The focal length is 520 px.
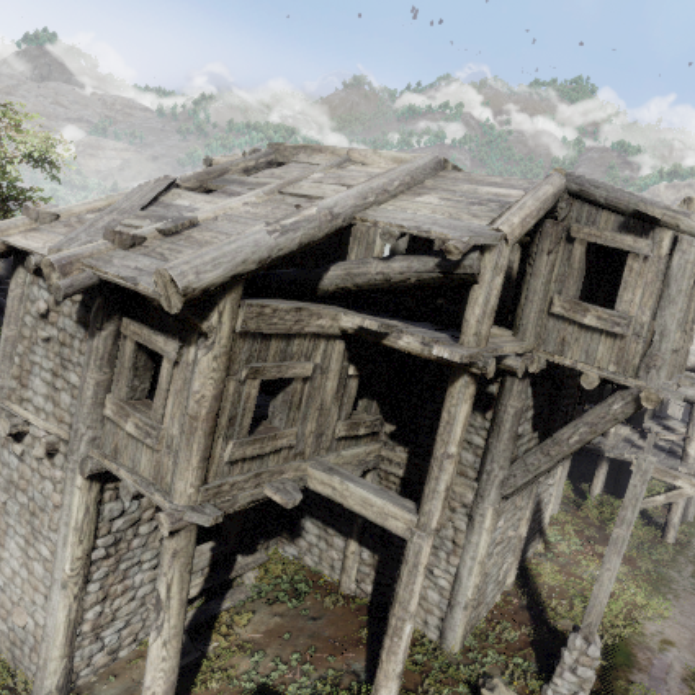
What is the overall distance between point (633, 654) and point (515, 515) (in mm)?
3635

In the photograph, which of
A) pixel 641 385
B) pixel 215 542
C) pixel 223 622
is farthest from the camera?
pixel 215 542

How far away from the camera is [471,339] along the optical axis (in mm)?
7424

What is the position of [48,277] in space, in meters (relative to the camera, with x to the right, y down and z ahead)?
(-4.04, -0.94, 7.73)

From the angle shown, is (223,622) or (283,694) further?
(223,622)

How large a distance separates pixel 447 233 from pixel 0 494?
899 cm

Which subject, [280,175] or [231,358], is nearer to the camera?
[231,358]

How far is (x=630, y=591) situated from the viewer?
12.3 meters

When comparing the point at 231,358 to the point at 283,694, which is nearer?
the point at 231,358

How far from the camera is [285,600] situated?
1099 centimetres

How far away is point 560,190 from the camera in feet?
27.7

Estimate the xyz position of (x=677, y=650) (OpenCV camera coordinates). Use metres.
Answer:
(7.05, 6.45, 10.08)

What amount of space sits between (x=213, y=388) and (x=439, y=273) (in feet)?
11.6

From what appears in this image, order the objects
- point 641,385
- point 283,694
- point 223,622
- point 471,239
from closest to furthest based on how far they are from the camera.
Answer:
point 471,239, point 641,385, point 283,694, point 223,622

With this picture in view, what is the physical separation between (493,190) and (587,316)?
2.65 m

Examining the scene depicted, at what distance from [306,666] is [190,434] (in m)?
5.39

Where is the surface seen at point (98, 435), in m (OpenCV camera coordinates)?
(-3.79, 1.39, 8.47)

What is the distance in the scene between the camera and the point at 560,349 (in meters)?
8.87

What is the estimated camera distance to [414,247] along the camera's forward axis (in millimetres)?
10327

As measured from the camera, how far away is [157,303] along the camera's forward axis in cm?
758

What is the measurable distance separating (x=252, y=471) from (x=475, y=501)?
4.25 metres

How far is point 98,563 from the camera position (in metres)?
9.04

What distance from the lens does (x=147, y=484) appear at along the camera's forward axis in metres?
7.67
